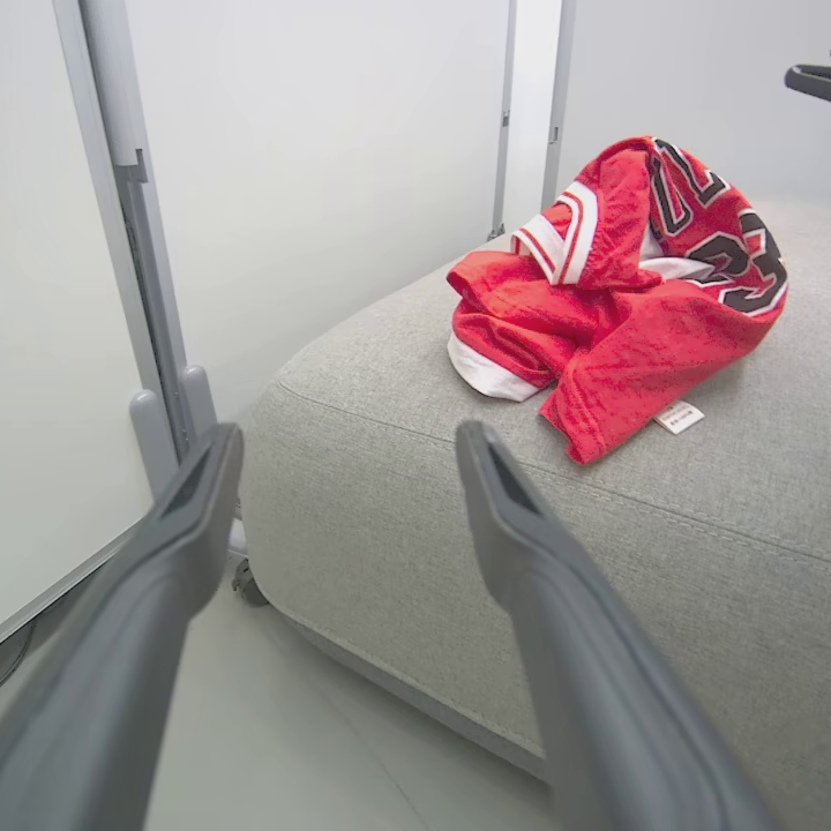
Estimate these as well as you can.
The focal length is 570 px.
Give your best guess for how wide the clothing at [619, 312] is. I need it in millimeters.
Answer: 213 millimeters
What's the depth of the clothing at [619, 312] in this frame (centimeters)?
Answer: 36.1 centimeters
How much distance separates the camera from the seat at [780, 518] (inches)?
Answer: 11.4 inches
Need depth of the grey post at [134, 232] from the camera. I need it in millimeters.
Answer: 621 millimeters
